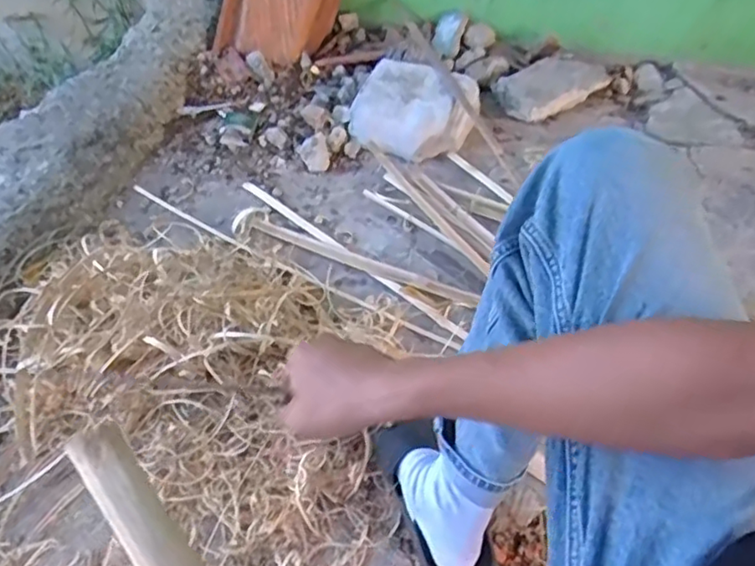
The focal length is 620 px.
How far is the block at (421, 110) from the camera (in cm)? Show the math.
Opposite edges: (355, 96), (473, 127)
Physical size: about 25.9 cm
Apparent size = sqrt((473 - 355)^2 + (127 - 96)^2) = 122 px
Depth = focal length * physical size / apparent size = 620 * 25.9 / 122 = 131.6 cm
